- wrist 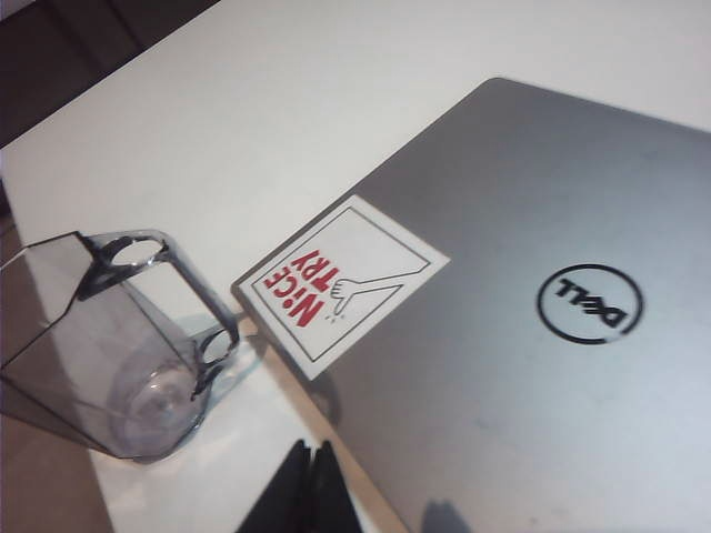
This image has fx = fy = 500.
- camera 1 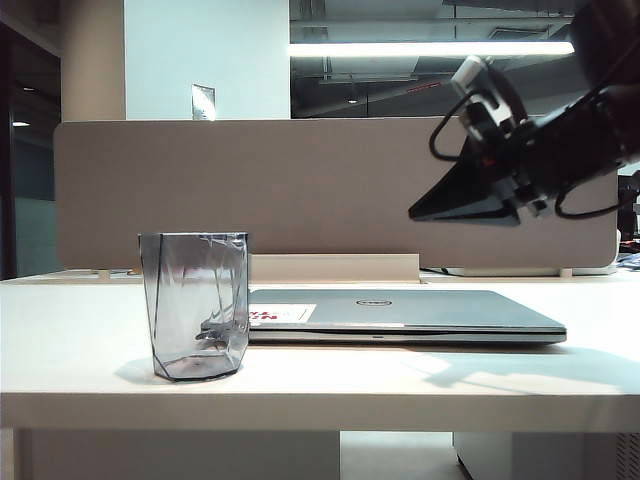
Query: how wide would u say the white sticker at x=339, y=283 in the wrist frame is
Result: Around 9.2 cm, I'd say.
